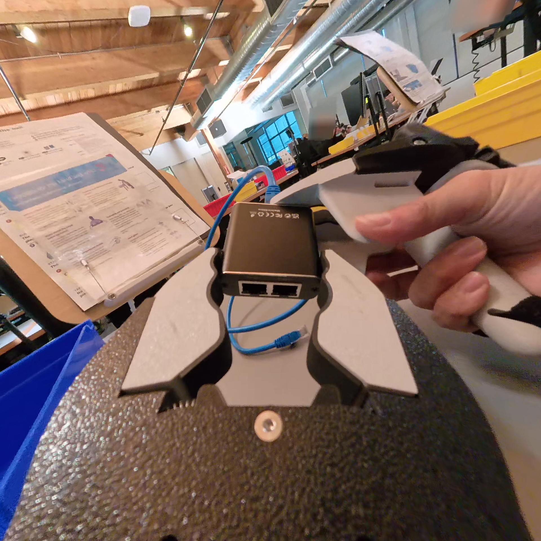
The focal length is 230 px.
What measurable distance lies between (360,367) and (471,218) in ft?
0.319

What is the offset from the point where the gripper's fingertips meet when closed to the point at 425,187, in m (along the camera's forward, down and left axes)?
(0.002, -0.042, -0.099)

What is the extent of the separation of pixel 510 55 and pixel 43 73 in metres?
6.953

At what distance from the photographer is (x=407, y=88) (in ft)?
2.960

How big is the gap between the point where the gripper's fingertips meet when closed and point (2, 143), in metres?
0.655

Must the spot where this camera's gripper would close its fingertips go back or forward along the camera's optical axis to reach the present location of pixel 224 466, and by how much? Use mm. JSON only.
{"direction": "back", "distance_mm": 100}

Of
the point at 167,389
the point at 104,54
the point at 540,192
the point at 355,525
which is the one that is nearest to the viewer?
the point at 355,525

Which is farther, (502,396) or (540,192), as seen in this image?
(502,396)

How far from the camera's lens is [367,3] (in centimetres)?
448.5

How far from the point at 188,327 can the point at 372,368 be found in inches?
2.32

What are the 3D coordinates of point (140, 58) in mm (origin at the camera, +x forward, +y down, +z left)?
(3693, -3455, 2120)

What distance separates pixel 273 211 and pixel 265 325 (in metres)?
0.166

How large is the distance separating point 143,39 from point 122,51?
0.380 metres

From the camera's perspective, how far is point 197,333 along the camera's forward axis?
0.075 meters

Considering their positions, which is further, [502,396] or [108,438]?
[502,396]

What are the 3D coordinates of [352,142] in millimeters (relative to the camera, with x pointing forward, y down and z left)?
(3104, -1752, -1123)

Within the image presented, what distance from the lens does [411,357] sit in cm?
6.8

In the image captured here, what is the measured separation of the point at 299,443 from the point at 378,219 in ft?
0.336

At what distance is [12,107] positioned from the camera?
351.1cm

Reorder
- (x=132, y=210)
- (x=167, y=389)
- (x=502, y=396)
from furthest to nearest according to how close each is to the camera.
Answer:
(x=132, y=210) → (x=502, y=396) → (x=167, y=389)

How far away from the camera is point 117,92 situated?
4503 millimetres

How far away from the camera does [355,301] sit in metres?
0.088

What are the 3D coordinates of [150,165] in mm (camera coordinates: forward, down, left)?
(539, -249, 285)

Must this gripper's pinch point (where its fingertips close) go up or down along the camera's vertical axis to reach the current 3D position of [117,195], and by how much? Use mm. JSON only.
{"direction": "up", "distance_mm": 147}

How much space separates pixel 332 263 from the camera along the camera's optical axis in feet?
0.364

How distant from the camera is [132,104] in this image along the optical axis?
4656mm

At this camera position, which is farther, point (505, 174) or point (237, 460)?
point (505, 174)
